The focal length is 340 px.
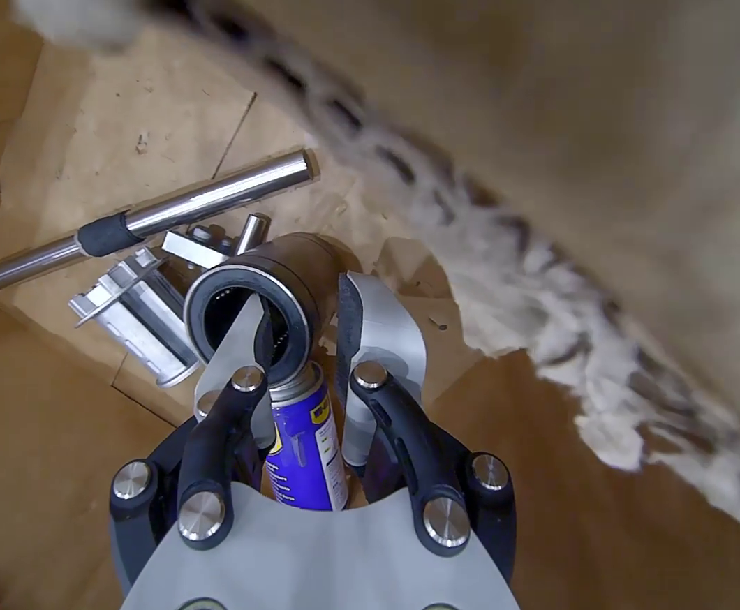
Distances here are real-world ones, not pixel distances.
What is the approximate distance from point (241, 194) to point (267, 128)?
36mm

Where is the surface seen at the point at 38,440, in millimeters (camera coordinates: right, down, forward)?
(-199, 83, 175)

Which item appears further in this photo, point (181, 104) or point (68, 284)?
point (68, 284)

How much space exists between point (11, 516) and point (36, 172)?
18.8cm

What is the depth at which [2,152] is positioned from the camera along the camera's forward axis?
0.526 ft

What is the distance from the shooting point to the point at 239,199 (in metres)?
0.163

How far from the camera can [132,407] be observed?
8.67 inches

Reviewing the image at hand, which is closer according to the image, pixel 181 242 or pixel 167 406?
pixel 181 242

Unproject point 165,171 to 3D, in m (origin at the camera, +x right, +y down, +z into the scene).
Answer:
(-0.112, -0.071, 0.166)

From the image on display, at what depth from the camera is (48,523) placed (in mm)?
152

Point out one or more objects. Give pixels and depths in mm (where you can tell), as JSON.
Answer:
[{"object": "blue spray can", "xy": [303, 440]}, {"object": "metal sleeve", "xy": [285, 265]}, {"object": "steel rod", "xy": [153, 214], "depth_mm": 164}]

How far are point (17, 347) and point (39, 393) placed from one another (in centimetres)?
4.1

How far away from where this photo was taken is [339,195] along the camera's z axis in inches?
6.72

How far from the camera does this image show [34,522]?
14.9cm

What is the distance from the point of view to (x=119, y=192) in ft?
0.558

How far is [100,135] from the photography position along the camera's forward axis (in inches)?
6.26

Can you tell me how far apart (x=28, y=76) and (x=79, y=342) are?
165mm
